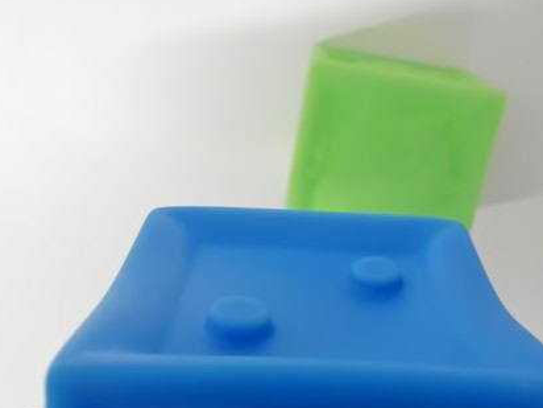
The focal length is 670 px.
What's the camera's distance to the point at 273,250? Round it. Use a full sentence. The point at 273,250 lies at roughly 0.10 m from the camera.
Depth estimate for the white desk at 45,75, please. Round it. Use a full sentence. The range from the camera to the white desk at 45,75 is 0.24 m.
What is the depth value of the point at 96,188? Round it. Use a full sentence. From the lens, the point at 96,188 is about 0.25 m away.
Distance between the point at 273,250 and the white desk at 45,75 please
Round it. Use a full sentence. distance from the point at 273,250 to the white desk at 45,75 is roughly 0.16 m
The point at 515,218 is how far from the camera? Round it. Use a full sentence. The range from the camera to the point at 515,218 is 0.24 m.
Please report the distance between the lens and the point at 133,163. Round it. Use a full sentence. The camera's distance to the point at 133,163 comes out to 0.24 m.
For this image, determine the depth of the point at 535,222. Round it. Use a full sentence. The range from the camera to the point at 535,222 is 0.24 m.
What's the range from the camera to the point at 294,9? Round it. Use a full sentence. The distance from the camera to the point at 294,9 is 0.22 m.
